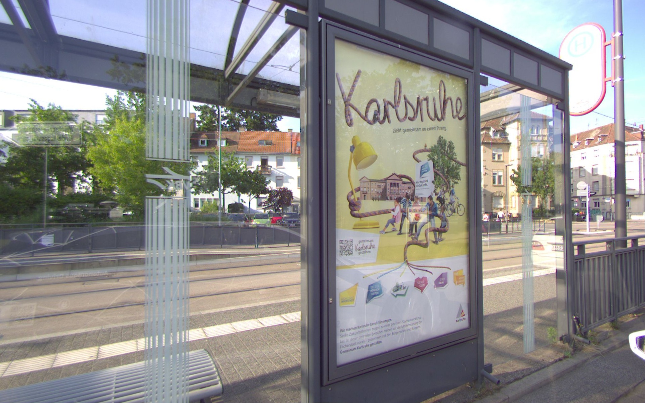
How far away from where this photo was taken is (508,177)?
54387mm

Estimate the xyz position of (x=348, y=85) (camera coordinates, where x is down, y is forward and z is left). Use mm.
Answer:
(-614, 1780, -126)

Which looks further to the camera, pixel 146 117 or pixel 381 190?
pixel 381 190

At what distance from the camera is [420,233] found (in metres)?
2.14

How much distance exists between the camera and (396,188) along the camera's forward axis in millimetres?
2066

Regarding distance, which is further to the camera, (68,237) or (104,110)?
(68,237)

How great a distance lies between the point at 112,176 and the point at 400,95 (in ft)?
5.39

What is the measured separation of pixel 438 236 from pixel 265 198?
4.13 ft

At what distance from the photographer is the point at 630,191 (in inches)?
2463

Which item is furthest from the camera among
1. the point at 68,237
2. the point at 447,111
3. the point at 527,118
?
the point at 68,237

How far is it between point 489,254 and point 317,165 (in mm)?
11412

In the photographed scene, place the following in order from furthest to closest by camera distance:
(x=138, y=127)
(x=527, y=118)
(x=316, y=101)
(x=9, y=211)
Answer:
(x=9, y=211) → (x=527, y=118) → (x=316, y=101) → (x=138, y=127)

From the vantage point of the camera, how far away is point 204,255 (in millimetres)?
10086

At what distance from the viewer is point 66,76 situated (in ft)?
8.66

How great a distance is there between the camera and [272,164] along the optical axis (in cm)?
161

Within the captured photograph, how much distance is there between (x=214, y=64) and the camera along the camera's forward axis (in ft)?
4.80

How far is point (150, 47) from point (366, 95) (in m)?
1.09

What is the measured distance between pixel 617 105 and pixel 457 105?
3.35 m

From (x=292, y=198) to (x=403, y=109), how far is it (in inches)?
36.4

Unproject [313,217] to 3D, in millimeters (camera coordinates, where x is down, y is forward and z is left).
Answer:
(65, 1677, 57)

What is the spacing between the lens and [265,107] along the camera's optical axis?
3.45 metres

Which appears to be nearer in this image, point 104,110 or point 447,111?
point 104,110

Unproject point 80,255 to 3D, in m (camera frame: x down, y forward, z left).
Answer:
(1.32, 8.87, 6.54)
